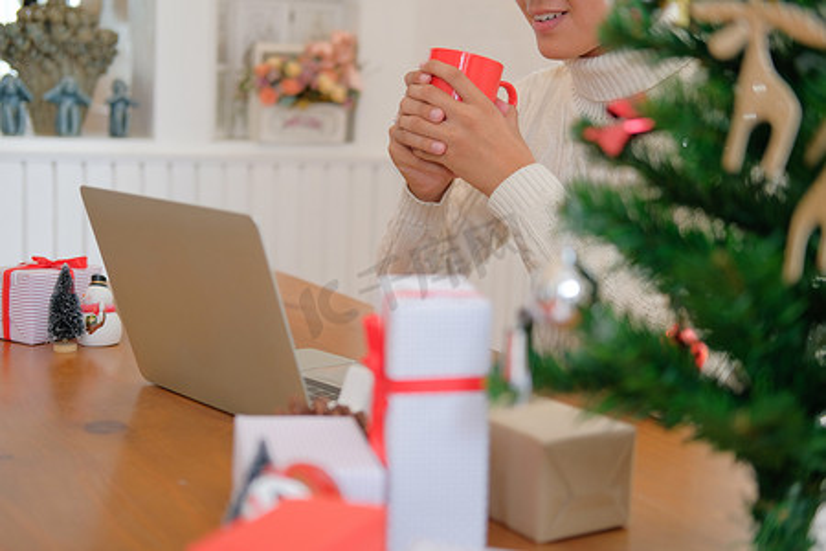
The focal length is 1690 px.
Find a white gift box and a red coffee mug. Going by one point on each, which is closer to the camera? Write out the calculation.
White gift box: pixel (312, 449), depth: about 144.7 cm
Red coffee mug: pixel (474, 72), depth: about 225.3 cm
Depths: 144.7 < 225.3
Answer: white gift box
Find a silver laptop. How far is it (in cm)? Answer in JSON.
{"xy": [204, 303], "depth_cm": 182.0}
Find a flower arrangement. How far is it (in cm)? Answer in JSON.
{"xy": [309, 74], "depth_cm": 402.0}
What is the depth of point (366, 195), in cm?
423.3
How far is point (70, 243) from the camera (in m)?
3.92
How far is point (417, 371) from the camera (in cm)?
143.1
